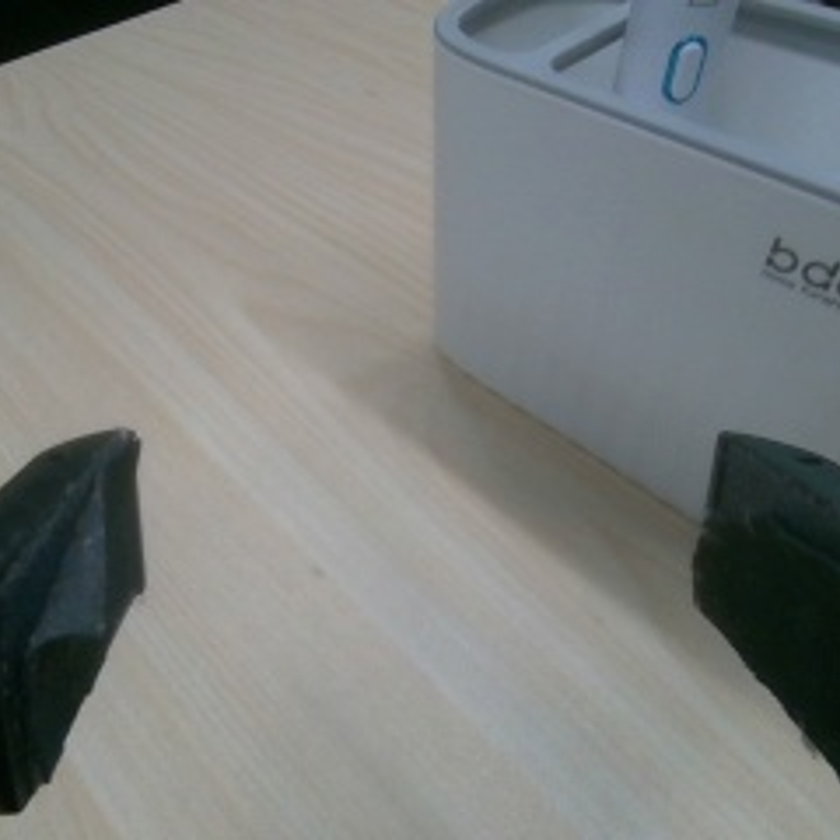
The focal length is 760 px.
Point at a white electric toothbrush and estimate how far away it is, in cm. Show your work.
Position in the image: (666, 85)
Edge pixels: (623, 40), (716, 59)
Apparent span = sqrt((716 - 623)**2 + (59 - 40)**2) = 95 px
Actual span ~ 2.2 cm
Depth = focal length * actual span / apparent span = 760 * 2.2 / 95 = 17.6 cm
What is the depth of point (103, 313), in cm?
29.9
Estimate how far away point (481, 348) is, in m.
0.25
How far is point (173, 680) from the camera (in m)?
0.20
